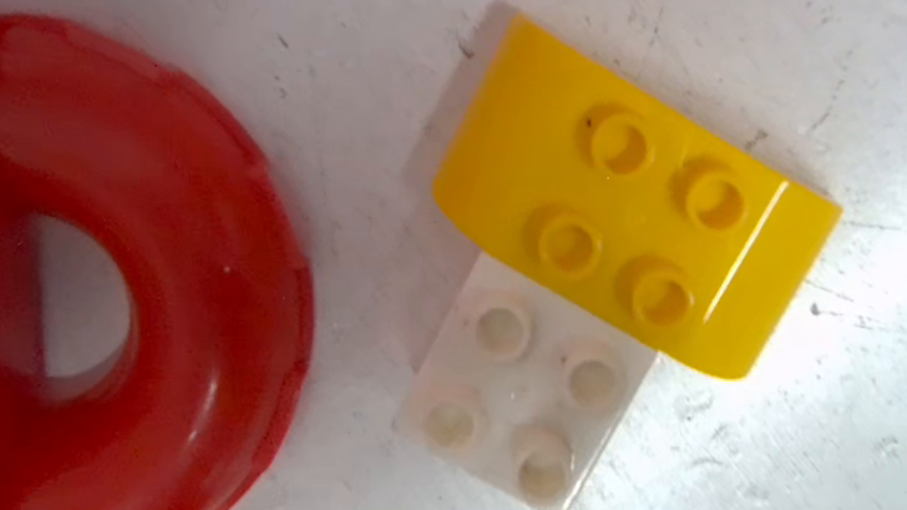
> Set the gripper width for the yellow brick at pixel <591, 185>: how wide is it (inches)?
1.2 in
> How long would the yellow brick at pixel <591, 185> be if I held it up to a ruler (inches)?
2.3 in
